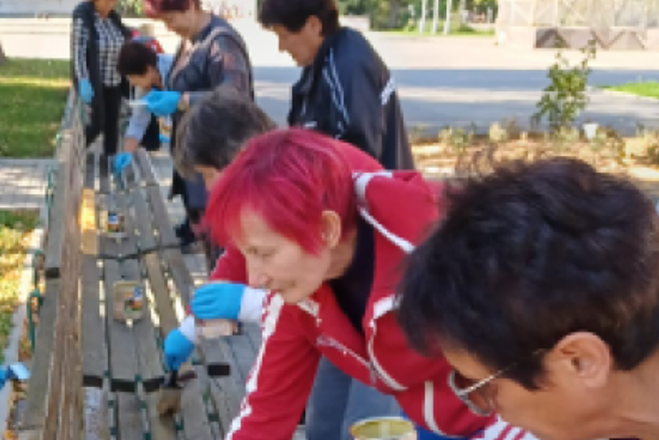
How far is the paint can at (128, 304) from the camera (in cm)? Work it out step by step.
Endpoints: (128, 280), (128, 323)
Real span ≈ 18.8 cm
Span in pixels = 323 − 280 = 43 px
Focal length ≈ 1190 px
Distance from the camera = focal length × real span ÷ span in pixels = 1190 × 18.8 ÷ 43 = 520.3 cm
